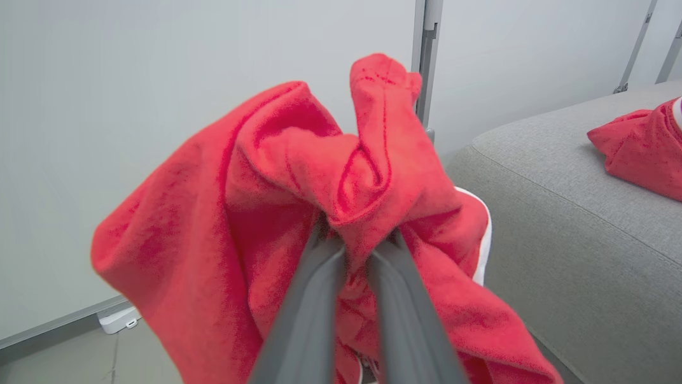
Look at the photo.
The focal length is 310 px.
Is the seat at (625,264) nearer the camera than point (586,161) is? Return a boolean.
True

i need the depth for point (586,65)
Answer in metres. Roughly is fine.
1.00 metres.

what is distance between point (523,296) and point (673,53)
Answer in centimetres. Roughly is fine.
122 centimetres.

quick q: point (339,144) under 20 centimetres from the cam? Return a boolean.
True

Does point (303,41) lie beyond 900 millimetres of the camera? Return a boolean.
False

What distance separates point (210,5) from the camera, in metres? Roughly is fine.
0.47 metres.

